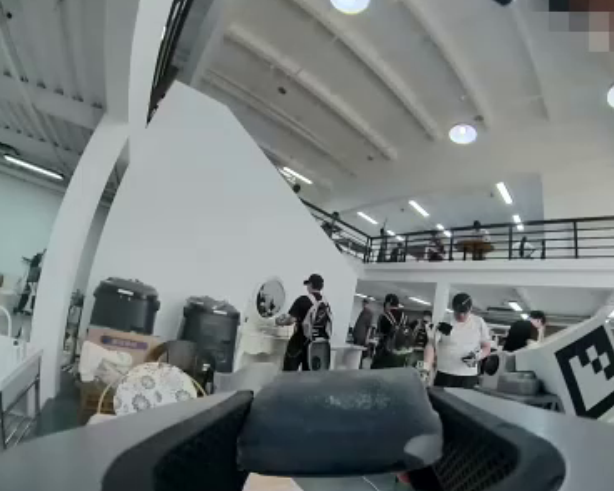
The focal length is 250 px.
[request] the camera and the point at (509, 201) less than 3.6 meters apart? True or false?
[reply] False
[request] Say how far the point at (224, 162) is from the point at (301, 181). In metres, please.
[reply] The actual distance between the point at (224, 162) and the point at (301, 181) is close to 5.36 meters.
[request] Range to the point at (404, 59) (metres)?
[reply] From the viewpoint of this photo, the point at (404, 59) is 4.29 meters away.
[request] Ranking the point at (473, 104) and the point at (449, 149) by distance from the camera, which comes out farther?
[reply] Between the point at (449, 149) and the point at (473, 104), the one that lies farther from the camera is the point at (449, 149).
